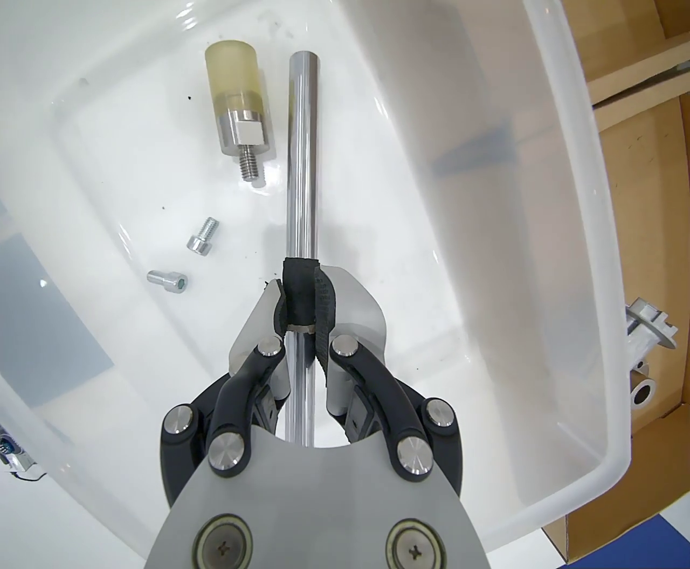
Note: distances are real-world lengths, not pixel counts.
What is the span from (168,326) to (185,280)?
35 millimetres

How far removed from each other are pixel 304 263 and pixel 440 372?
142 millimetres

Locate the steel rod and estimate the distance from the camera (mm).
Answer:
[301,160], 126 mm

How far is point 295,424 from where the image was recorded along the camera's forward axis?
132 millimetres

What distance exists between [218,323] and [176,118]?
0.407 ft

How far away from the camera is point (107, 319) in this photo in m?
0.168

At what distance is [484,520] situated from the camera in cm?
24.3

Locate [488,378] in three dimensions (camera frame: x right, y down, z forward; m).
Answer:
(0.119, 0.077, 0.189)

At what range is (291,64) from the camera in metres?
0.131

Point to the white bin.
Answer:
[565, 216]

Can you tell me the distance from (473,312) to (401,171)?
103 millimetres

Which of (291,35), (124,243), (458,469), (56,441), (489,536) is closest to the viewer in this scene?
(458,469)

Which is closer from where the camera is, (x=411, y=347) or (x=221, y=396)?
(x=221, y=396)

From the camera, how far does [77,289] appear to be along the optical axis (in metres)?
0.162

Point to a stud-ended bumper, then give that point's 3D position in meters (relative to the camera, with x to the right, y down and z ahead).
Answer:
(238, 107), at (-0.045, -0.083, 0.125)

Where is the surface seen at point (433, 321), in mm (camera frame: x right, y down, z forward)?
(72, 32, 182)

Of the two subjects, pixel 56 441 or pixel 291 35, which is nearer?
pixel 291 35

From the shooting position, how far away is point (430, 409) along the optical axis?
2.82 inches

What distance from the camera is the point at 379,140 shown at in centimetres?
14.9

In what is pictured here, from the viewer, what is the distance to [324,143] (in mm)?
148
